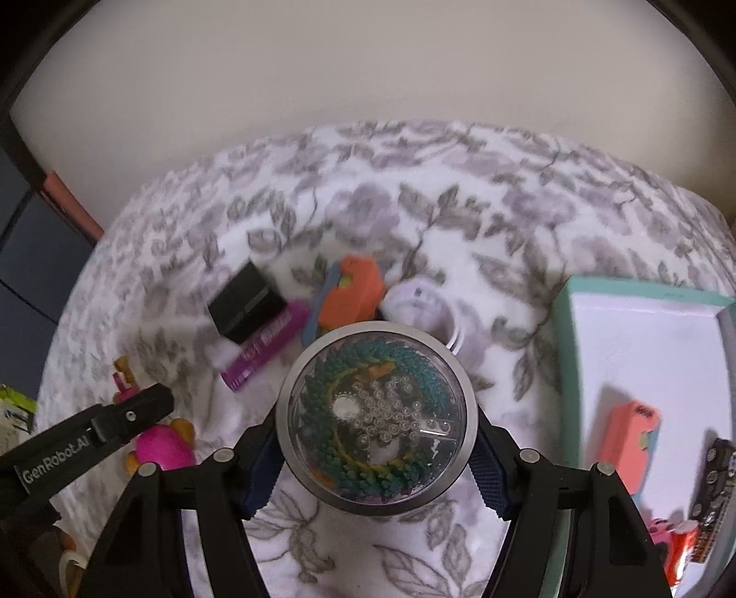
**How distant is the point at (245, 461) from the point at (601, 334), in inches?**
8.1

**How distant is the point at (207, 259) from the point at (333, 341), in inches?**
9.1

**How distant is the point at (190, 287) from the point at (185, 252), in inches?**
2.6

